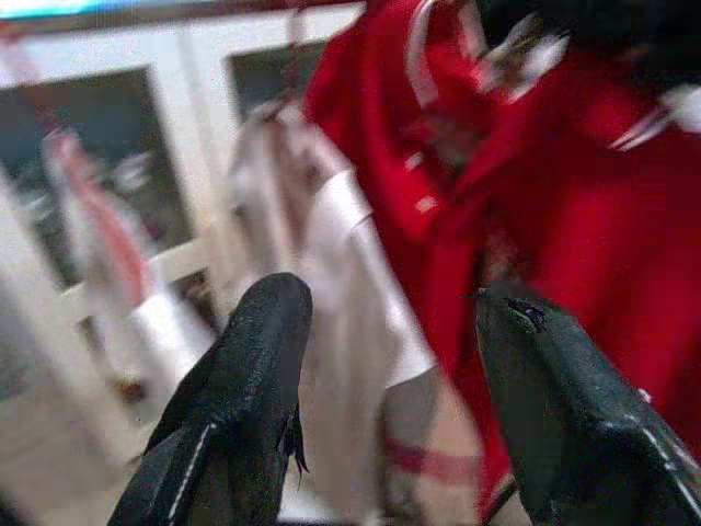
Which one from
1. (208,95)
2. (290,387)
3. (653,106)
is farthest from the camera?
(208,95)

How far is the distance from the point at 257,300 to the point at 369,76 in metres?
0.28

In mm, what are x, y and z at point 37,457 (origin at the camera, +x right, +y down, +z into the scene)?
(-663, 404, 935)

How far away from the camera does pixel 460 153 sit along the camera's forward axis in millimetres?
308

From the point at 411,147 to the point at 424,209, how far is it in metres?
0.05

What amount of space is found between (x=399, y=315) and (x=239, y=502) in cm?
20.5

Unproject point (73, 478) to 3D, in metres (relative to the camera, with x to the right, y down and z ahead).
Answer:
(-0.567, 0.433, 0.902)

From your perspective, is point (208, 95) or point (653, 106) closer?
point (653, 106)

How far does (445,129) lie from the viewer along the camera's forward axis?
0.30 m

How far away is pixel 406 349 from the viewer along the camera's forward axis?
0.27 meters

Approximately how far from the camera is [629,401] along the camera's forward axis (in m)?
0.06

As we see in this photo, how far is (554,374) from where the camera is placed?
6.6 cm

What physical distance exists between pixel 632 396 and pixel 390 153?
285mm

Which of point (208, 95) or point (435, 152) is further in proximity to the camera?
point (208, 95)

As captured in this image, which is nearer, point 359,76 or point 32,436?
point 359,76

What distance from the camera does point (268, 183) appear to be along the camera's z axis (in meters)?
0.34

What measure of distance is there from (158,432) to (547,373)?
57 mm

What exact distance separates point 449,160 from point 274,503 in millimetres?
279

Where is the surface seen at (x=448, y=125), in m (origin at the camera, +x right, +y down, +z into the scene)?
(0.065, -0.095, 0.302)

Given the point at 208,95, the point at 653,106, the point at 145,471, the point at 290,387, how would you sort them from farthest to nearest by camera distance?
1. the point at 208,95
2. the point at 653,106
3. the point at 290,387
4. the point at 145,471

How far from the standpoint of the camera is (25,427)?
3.215 ft

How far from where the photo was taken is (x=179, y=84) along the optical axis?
693 millimetres

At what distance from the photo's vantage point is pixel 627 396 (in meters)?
0.06
